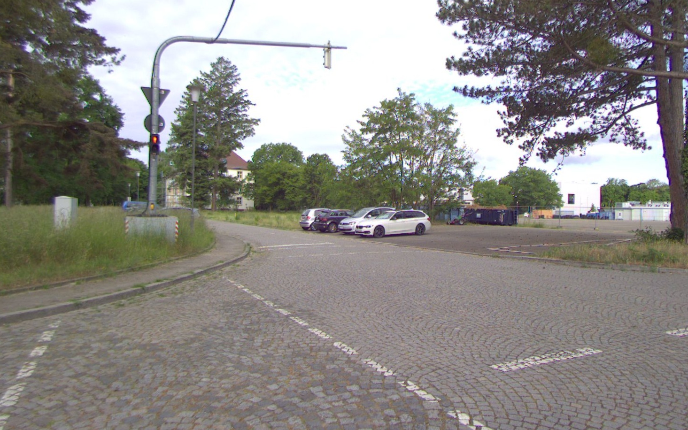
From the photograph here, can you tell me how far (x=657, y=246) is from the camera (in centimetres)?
1293

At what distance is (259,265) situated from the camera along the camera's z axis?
1160 cm

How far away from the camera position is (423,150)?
126ft

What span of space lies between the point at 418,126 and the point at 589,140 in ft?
60.0

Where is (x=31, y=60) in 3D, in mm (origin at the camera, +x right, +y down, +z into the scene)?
(-6718, -3199, 10115)

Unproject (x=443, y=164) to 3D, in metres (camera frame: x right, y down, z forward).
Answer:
(8.12, -4.00, 37.17)

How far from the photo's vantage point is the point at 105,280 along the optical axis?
29.4 feet

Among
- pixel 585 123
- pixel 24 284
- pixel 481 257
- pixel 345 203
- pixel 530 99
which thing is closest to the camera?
pixel 24 284

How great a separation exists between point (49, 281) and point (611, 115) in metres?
21.3

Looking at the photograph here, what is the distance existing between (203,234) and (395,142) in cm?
1994

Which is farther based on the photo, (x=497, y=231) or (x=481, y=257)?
(x=497, y=231)

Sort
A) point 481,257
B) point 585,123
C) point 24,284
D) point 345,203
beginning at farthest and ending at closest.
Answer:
point 345,203
point 585,123
point 481,257
point 24,284

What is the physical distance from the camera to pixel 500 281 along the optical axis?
9.15 metres

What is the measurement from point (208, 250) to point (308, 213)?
58.5ft

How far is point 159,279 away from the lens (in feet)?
31.2

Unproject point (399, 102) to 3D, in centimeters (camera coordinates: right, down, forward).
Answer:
(435, -847, 3577)

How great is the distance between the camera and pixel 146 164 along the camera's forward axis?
46.3 feet

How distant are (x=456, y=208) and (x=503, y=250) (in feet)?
90.3

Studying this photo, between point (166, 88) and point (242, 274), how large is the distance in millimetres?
7357

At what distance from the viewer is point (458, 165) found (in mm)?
37283

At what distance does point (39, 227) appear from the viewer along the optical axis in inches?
415

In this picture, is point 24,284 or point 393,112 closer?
point 24,284

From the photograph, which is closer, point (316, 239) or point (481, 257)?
point (481, 257)
